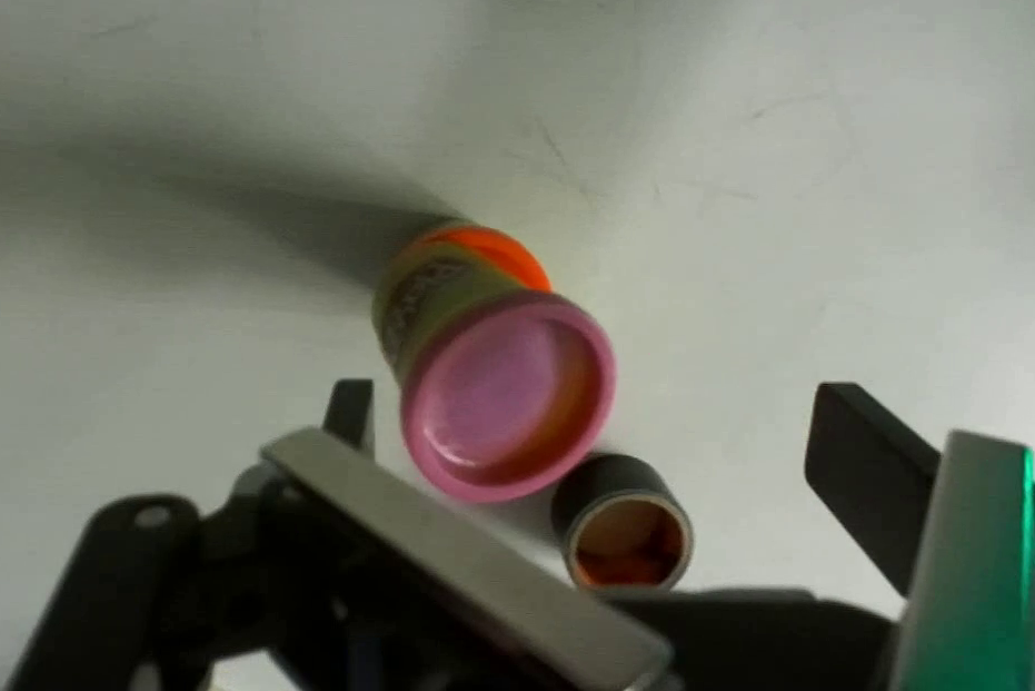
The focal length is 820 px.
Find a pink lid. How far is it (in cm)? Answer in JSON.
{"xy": [508, 388], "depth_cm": 18.6}
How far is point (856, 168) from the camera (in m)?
0.28
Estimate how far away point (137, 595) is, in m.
0.09
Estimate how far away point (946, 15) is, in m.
0.27
